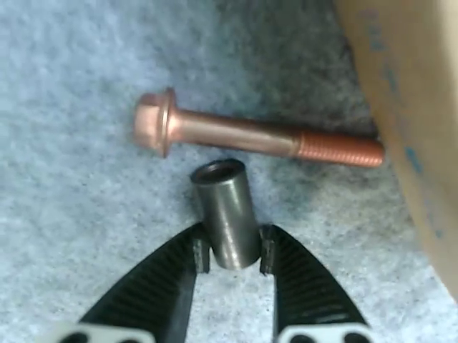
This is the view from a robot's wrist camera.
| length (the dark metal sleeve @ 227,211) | 3.8 cm. |
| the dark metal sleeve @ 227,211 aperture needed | 1.7 cm. |
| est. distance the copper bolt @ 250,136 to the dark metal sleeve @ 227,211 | 2.4 cm. |
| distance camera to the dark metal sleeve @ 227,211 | 9.9 cm. |
